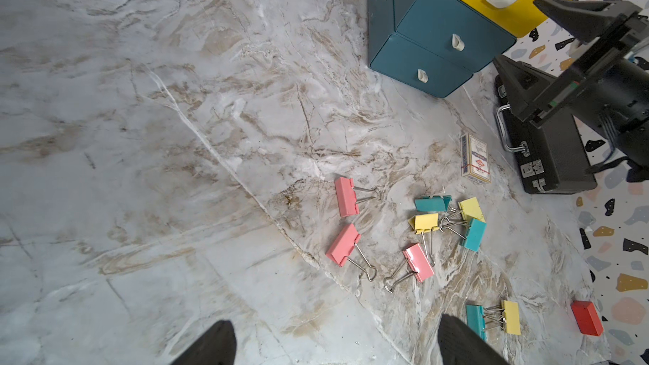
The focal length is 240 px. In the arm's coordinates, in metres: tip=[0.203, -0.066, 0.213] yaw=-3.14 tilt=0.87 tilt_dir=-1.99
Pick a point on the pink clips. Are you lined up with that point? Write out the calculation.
Pink clips: at (346, 201)
Where the gripper would land if lowered vertically: (256, 295)
Error right in the picture ≈ 0.106 m
Error up in the picture ≈ 0.111 m
Picture right, in the arm's axes = (cos(yaw), sin(yaw)) = (cos(-3.14), sin(-3.14)) = (-1.000, -0.002)
Picture up, in the arm's axes = (-sin(yaw), cos(yaw)) = (0.002, -1.000)
Move = error right × picture right + error up × picture up = 0.106 × (-1.000, -0.002) + 0.111 × (0.002, -1.000) = (-0.106, -0.111) m
Target = tip + move = (0.203, -0.066) + (-0.106, -0.111) = (0.097, -0.177) m
Distance to move = √((-0.106)² + (-0.111)²) = 0.153 m
Lined up (within 0.02 m)? 0.153 ≥ 0.02, so no
